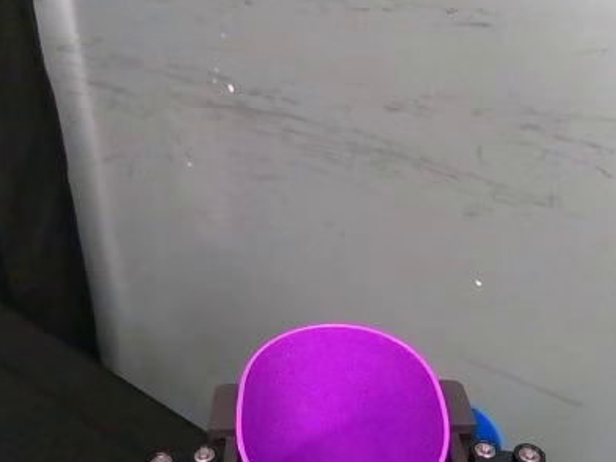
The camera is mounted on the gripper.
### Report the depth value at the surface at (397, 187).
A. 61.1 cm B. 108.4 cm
A. 61.1 cm

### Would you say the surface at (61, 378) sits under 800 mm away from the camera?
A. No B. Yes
B. Yes

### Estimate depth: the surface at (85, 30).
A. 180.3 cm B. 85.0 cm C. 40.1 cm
B. 85.0 cm

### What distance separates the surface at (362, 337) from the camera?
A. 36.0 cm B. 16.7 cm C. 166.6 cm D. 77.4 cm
B. 16.7 cm

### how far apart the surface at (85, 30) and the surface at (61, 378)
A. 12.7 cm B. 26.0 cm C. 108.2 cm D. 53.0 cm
D. 53.0 cm

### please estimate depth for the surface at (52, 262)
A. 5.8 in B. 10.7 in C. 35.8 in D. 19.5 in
C. 35.8 in

